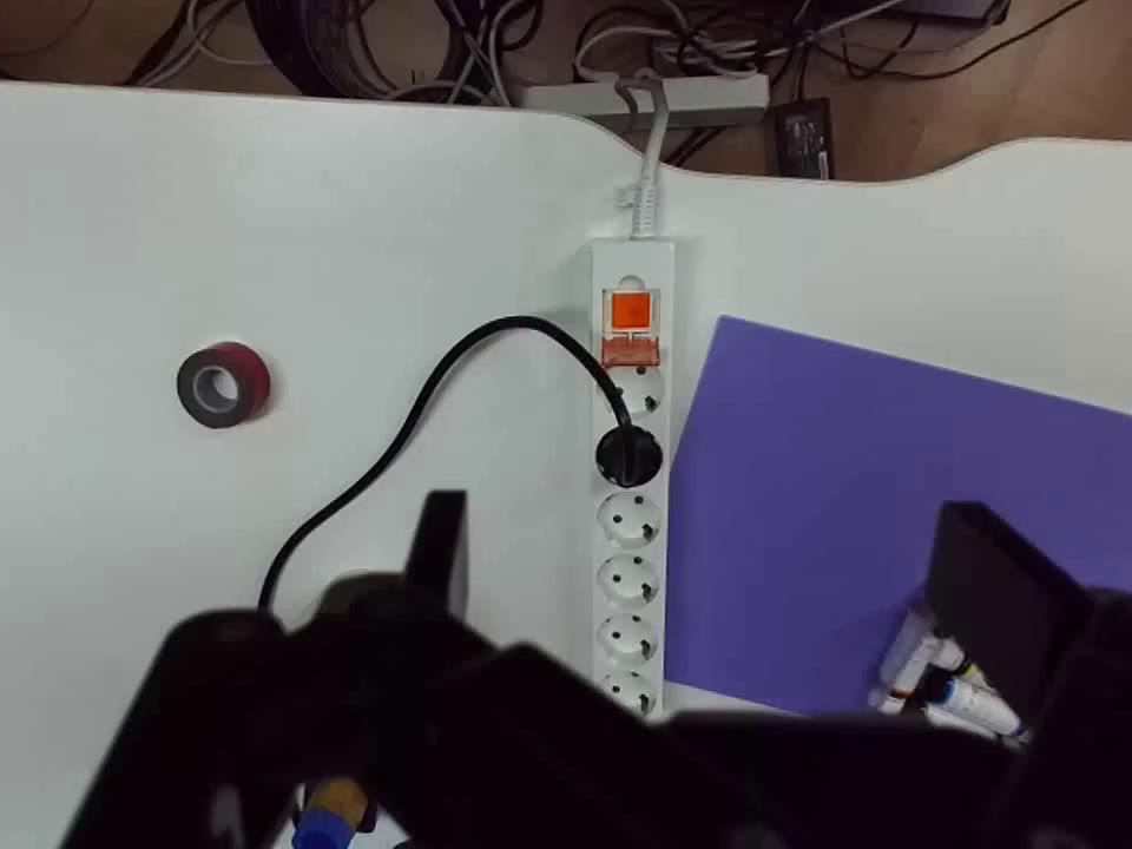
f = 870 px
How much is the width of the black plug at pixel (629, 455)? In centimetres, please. 3.8 centimetres
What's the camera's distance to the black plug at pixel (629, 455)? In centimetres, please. 46.0 centimetres
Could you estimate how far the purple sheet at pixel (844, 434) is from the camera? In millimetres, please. 546 millimetres
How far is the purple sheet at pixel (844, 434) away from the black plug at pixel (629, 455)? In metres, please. 0.169 metres
